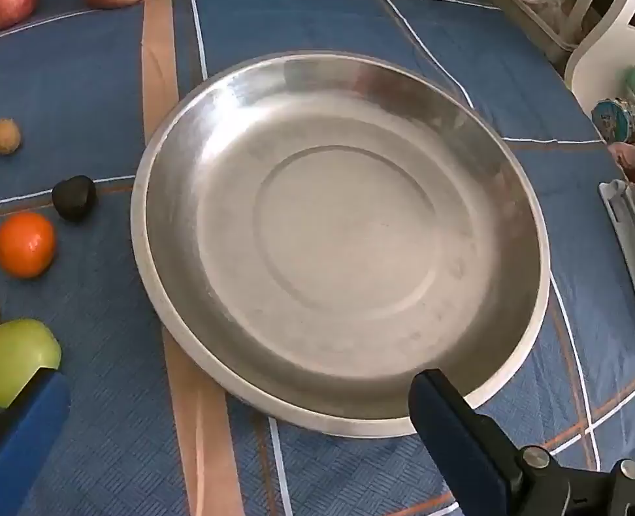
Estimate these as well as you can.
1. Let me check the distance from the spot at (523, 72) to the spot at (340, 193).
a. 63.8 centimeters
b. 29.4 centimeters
b. 29.4 centimeters
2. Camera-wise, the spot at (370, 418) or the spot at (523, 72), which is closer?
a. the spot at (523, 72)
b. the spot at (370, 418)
b. the spot at (370, 418)
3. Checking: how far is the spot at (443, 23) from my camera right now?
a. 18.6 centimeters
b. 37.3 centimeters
b. 37.3 centimeters
